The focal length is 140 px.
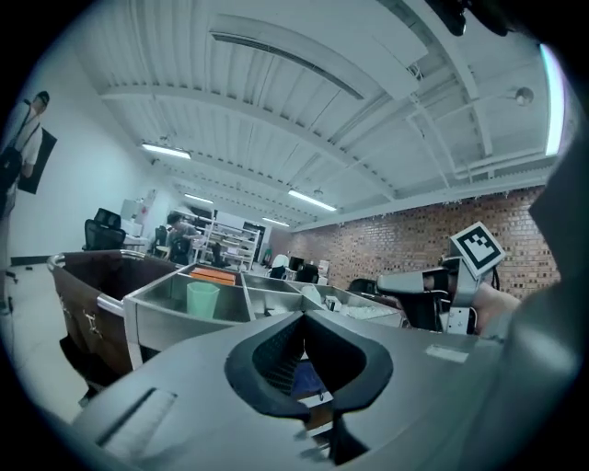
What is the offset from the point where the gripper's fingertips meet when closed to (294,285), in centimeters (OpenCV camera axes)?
(-1.4, 20.9, 58.6)

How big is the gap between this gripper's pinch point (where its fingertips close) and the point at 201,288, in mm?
284

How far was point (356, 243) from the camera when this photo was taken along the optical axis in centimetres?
299.2

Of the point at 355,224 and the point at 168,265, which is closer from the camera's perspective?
the point at 168,265

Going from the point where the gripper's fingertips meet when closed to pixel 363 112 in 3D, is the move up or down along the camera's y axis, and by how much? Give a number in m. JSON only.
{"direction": "up", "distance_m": 1.448}

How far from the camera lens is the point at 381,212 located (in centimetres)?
255.7

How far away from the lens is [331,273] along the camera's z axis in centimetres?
343.4

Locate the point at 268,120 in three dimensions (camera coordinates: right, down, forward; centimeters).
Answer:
(-34.6, -142.3, 141.7)

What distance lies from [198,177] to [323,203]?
3.752 m

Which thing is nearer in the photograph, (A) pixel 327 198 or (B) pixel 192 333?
(B) pixel 192 333

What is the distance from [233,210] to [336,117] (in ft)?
12.658

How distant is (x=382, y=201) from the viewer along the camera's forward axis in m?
2.604

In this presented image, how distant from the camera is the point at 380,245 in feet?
7.921

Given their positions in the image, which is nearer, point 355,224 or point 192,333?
point 192,333

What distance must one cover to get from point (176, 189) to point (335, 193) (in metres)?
5.102

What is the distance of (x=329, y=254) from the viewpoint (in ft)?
12.254

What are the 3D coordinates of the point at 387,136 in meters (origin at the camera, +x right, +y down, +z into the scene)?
(1.172, -1.266, 1.358)

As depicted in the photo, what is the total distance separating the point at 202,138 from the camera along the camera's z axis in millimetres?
2035

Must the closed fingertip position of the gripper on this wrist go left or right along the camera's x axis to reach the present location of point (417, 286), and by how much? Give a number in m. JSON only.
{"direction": "right", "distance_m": 0.157}

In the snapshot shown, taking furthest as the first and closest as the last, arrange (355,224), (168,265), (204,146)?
(355,224) → (204,146) → (168,265)

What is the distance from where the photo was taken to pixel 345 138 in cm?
161.5

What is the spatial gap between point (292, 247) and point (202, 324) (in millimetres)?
4765

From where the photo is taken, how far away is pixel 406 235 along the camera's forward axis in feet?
6.479

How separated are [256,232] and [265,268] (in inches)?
48.87

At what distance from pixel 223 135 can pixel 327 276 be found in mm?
3874

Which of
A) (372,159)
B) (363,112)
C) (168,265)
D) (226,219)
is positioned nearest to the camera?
(168,265)

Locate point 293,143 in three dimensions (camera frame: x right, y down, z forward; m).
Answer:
(-0.048, -1.456, 1.948)
